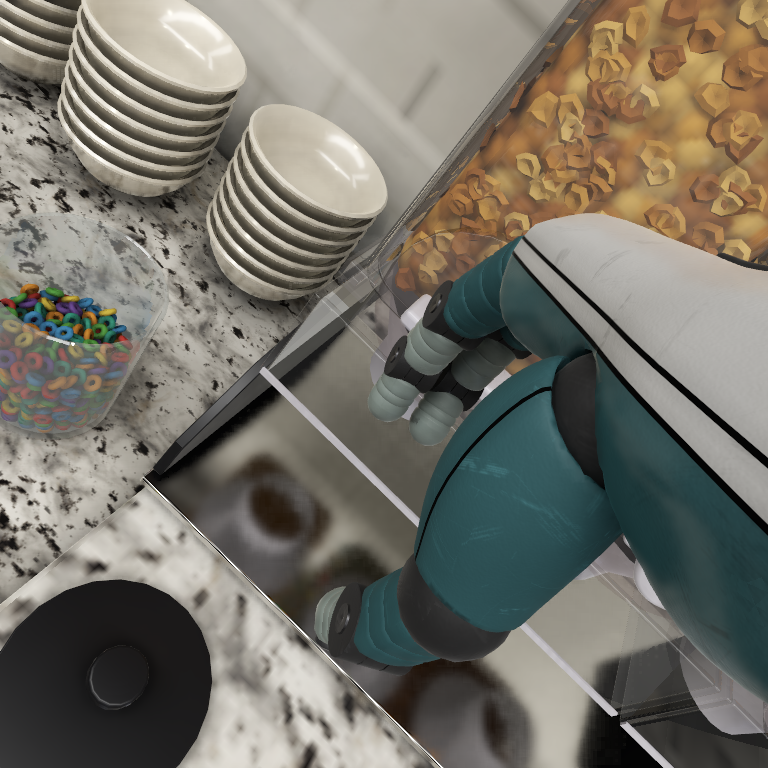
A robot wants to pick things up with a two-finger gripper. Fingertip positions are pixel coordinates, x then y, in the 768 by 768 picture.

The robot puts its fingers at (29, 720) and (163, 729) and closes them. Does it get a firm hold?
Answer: No

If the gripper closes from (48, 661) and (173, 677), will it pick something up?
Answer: Yes

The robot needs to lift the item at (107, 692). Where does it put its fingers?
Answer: [[81, 646], [140, 720]]

